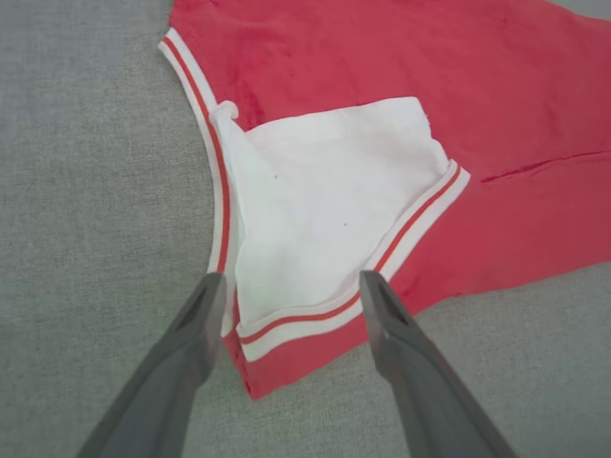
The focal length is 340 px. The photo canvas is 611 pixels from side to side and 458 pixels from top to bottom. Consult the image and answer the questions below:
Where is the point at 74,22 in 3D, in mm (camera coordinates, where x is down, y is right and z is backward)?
(-124, -138, -199)

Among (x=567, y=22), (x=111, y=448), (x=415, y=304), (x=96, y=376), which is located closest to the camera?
(x=111, y=448)

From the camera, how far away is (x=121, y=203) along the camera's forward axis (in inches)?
6.80

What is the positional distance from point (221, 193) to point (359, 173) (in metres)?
0.079

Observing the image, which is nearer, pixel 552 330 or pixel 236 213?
pixel 236 213

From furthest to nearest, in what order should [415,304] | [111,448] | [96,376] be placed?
[415,304], [96,376], [111,448]

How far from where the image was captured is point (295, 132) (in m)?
0.196

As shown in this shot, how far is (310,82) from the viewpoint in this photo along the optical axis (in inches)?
8.65

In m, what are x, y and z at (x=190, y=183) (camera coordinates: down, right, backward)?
(-0.025, -0.062, -0.184)

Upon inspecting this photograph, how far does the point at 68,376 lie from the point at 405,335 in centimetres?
15.8

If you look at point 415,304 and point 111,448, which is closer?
point 111,448

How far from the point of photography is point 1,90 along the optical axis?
17.7 centimetres

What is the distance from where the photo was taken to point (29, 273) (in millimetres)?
155

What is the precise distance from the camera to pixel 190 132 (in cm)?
19.3

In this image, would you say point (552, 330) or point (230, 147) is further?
point (552, 330)

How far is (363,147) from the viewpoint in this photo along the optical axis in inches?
7.86

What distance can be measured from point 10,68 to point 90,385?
0.582 ft

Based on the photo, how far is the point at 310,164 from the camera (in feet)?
0.634

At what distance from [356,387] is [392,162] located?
13.0 centimetres

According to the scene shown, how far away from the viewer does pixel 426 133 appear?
20.0cm

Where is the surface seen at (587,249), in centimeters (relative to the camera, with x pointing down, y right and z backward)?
(1.5, 20.5, -24.2)

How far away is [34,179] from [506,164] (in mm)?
290

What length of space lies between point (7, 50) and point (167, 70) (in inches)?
3.49
